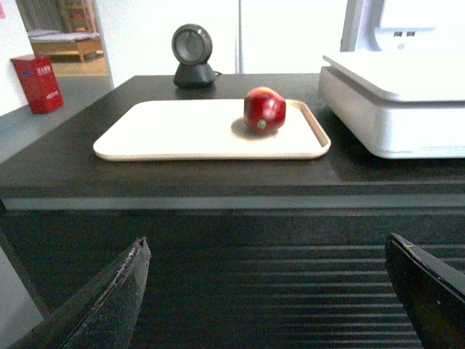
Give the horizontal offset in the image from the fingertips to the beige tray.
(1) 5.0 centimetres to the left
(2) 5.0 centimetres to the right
1
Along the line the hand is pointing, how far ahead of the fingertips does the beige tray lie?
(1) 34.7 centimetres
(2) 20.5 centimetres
1
